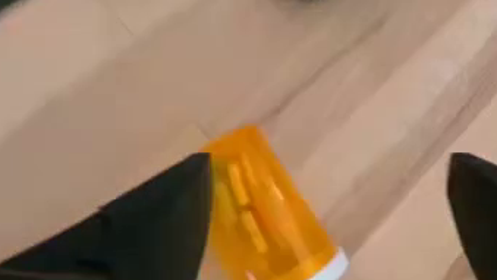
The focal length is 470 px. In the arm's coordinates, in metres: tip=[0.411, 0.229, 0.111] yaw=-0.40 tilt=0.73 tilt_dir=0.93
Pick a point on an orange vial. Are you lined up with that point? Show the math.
Orange vial: pixel (268, 217)
Spot straight below the gripper: (269, 204)
Gap right in the image ≈ 0.000 m
Gap up in the image ≈ -0.004 m
Image right, in the arm's axes = (cos(yaw), sin(yaw)) = (cos(-0.40), sin(-0.40)) = (0.921, -0.389)
Image up, in the arm's axes = (-sin(yaw), cos(yaw)) = (0.389, 0.921)
Move = gap right × image right + gap up × image up = 0.000 × (0.921, -0.389) + (-0.004) × (0.389, 0.921) = (-0.002, -0.004) m
Goal = tip + move = (0.411, 0.229) + (-0.002, -0.004) = (0.409, 0.225) m
Distance to move = √((-0.002)² + (-0.004)²) = 0.004 m
Lined up (within 0.02 m)? 0.004 < 0.02, so yes
